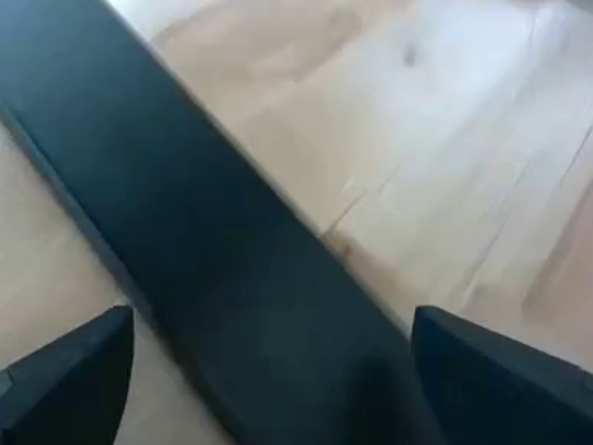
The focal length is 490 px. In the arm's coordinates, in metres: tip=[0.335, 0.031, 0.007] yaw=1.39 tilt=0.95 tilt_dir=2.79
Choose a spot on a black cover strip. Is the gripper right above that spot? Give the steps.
Black cover strip: pixel (290, 352)
Where the gripper would land: (257, 347)
Error right in the picture ≈ 0.008 m
Error up in the picture ≈ -0.001 m
Picture right, in the arm's axes = (cos(yaw), sin(yaw)) = (cos(1.39), sin(1.39)) = (0.180, 0.984)
Picture up, in the arm's axes = (-sin(yaw), cos(yaw)) = (-0.984, 0.180)
Move = error right × picture right + error up × picture up = 0.008 × (0.180, 0.984) + (-0.001) × (-0.984, 0.180) = (0.002, 0.008) m
Target = tip + move = (0.335, 0.031) + (0.002, 0.008) = (0.337, 0.039) m
Distance to move = √(0.002² + 0.008²) = 0.008 m
Lined up (within 0.02 m)? 0.008 < 0.02, so yes
